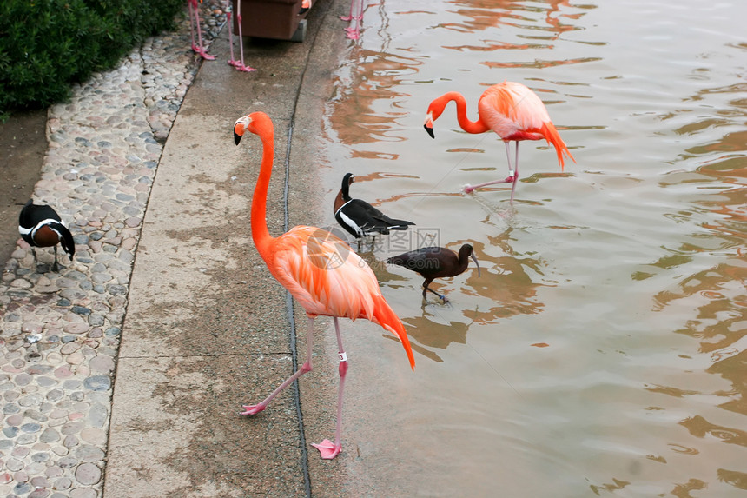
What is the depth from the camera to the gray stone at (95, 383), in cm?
411.7
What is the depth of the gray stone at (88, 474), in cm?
356.2
